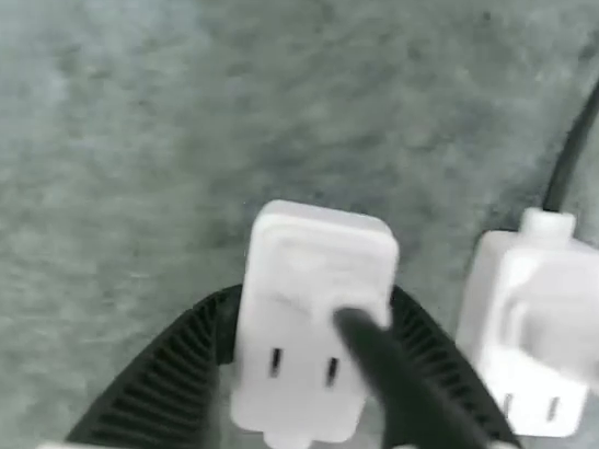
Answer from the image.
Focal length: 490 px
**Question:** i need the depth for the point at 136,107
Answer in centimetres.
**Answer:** Somewhere near 12.5 centimeters.

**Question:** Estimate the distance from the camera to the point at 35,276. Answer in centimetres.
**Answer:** Depth: 13.5 centimeters.

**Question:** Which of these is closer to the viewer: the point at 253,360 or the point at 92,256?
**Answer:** The point at 253,360, I think.

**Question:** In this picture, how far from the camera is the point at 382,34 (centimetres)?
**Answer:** It's about 12.0 centimeters away.

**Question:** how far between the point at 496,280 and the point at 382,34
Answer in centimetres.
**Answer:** I'd say 6.5 centimeters.

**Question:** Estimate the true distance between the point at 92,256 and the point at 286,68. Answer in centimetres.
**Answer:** approx 7.0 centimeters

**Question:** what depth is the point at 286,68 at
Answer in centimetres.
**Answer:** Maybe 12.2 centimeters.

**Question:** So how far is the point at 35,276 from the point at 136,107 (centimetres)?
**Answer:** My estimate is 5.3 centimeters.

